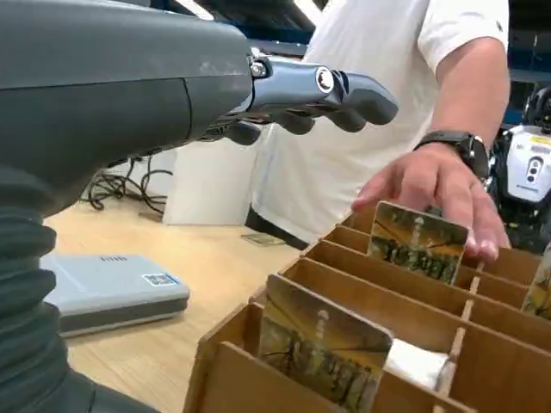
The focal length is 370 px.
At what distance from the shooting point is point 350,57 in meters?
0.725

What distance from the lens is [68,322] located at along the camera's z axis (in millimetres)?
256

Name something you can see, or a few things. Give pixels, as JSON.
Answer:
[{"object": "box", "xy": [485, 344]}]

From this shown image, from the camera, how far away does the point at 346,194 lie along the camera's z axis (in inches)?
29.11

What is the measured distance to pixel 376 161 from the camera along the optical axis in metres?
0.709

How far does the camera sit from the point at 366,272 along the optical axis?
0.235m

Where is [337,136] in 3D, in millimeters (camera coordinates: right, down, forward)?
(127, -141, 735)

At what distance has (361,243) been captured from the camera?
264mm

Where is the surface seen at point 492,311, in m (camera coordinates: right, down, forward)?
(0.120, 0.058, 0.193)

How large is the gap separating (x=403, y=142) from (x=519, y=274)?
49.8 centimetres

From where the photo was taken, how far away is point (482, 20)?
1.715 feet

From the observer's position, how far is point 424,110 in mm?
670
